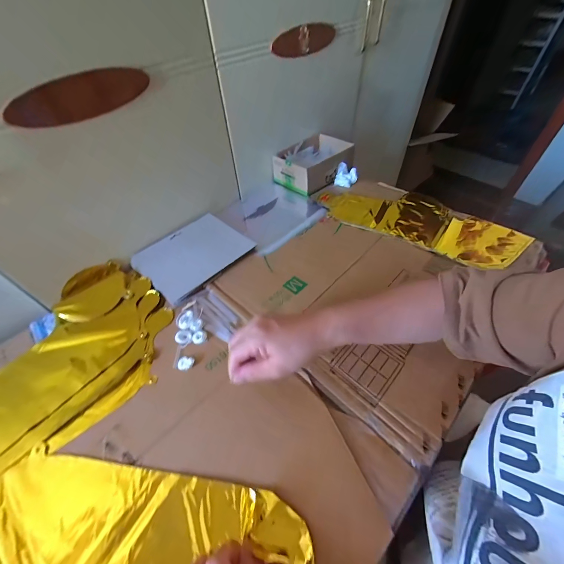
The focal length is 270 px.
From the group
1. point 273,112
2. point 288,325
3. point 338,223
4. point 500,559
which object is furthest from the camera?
point 273,112

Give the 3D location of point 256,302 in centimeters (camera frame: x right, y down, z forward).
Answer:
(-4.5, 3.5, 46.1)

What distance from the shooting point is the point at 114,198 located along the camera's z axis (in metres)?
0.62

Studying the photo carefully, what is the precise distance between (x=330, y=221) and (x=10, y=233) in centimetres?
66.6

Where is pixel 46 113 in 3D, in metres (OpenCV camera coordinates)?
(-0.335, -0.240, 0.381)

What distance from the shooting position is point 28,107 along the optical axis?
371 millimetres

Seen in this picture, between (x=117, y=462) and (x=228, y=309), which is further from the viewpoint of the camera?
(x=228, y=309)

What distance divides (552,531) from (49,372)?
56.7 centimetres

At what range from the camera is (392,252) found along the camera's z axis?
54.2 cm

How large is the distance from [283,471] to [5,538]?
29.7 centimetres

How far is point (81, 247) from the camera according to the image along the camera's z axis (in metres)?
0.61

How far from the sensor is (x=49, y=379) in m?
0.39

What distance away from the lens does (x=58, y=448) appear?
333 mm

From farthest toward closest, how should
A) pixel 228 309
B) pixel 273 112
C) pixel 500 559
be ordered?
pixel 273 112 → pixel 228 309 → pixel 500 559

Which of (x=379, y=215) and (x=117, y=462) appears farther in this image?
(x=379, y=215)

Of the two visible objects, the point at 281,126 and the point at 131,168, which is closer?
the point at 131,168

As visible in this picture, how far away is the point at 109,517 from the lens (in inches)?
11.33

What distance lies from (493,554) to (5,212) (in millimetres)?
838

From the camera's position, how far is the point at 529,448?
8.23 inches

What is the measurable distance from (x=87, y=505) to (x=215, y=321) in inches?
10.07

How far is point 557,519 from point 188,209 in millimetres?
759

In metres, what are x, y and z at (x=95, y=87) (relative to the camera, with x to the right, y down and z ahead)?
(-0.264, -0.275, 0.378)

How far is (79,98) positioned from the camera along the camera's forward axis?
38.2 centimetres
